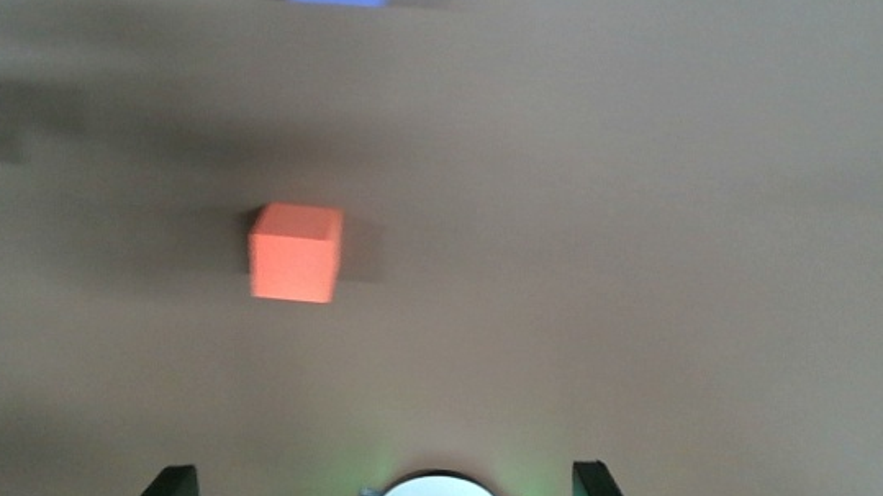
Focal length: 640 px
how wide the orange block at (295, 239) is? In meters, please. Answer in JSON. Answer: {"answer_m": 0.073}
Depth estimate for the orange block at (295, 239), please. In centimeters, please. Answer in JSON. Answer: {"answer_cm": 51.4}
